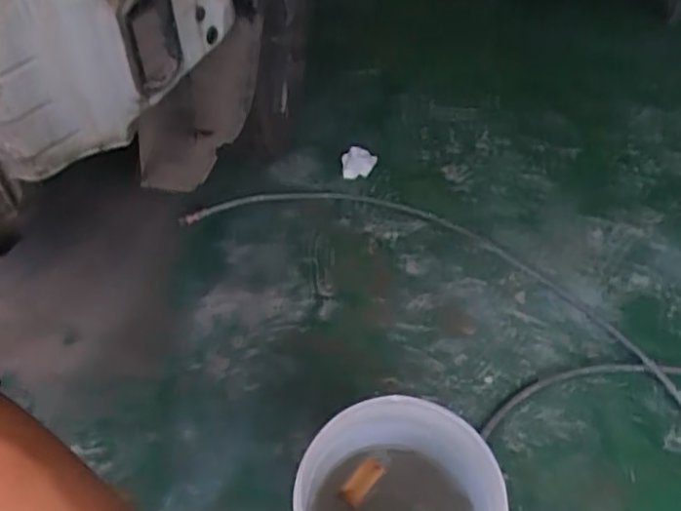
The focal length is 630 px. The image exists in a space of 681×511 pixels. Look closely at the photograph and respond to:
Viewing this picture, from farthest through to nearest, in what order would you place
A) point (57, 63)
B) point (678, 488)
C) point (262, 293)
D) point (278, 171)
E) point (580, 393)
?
1. point (278, 171)
2. point (262, 293)
3. point (580, 393)
4. point (678, 488)
5. point (57, 63)

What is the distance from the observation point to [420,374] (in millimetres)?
1362

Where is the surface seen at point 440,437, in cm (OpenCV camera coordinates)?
(15.7, 28.6, 98.5)

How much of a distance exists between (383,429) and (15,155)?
0.736m

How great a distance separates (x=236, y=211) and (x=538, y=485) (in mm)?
996

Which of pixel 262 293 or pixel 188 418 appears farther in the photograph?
pixel 262 293

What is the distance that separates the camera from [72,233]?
1.445 m

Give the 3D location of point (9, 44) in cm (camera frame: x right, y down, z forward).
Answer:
(-47.9, -30.6, 90.7)

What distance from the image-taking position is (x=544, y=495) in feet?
3.975

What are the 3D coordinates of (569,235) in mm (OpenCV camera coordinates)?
(608, -53, 1666)

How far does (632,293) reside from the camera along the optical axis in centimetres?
152.4

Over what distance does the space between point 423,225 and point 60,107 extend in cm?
98.6

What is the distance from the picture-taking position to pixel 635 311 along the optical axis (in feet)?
4.928

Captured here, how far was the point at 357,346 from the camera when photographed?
1.399m

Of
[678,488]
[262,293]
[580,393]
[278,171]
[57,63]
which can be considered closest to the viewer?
[57,63]

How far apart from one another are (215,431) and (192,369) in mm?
173

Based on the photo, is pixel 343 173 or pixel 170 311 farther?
pixel 343 173

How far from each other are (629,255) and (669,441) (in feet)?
1.641

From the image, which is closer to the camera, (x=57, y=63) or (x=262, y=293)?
(x=57, y=63)

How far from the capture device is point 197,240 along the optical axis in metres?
1.611

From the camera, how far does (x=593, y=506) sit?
1177 mm

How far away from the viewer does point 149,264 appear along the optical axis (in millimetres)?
1541

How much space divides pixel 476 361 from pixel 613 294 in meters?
0.419
